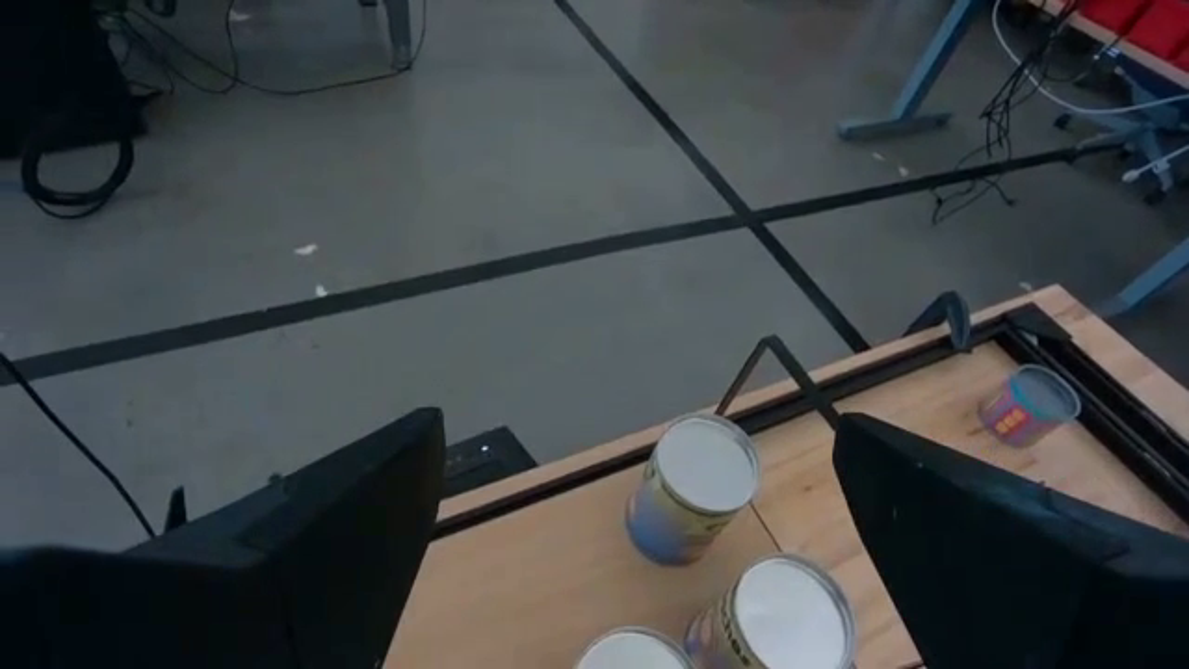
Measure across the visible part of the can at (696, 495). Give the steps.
Real size ≈ 6.0 cm
Endpoints: (652, 456), (727, 523)
Apparent size = sqrt((727 - 652)^2 + (523 - 456)^2) = 101 px
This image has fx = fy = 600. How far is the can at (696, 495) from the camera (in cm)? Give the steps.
Depth = focal length * real size / apparent size = 600 * 6.0 / 101 = 35.6 cm
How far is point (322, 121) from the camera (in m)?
2.145
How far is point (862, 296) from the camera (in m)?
2.054
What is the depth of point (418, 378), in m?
1.532
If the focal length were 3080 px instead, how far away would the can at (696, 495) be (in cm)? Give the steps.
Depth = focal length * real size / apparent size = 3080 * 6.0 / 101 = 183.0 cm
